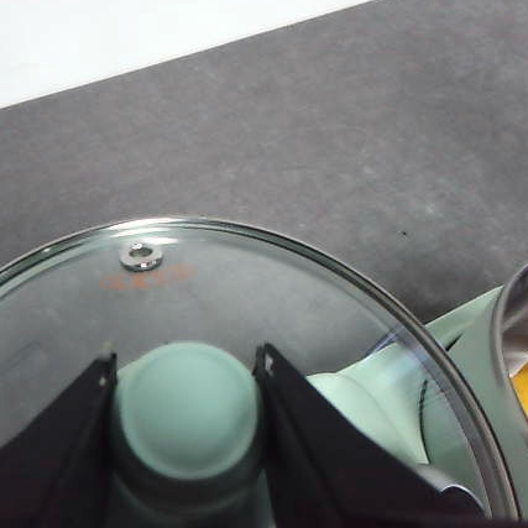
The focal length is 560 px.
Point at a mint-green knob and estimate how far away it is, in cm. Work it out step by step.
Position in the image: (187, 401)
Edges: (113, 428), (260, 428)
Size in pixels = 260 − 113 = 147 px
Real size ≈ 2.7 cm
Depth = focal length × real size / size in pixels = 560 × 2.7 / 147 = 10.3 cm
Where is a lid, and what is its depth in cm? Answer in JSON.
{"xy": [132, 287], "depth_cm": 16.5}
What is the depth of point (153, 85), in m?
0.57
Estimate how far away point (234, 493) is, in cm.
10.0
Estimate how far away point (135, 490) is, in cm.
10.0
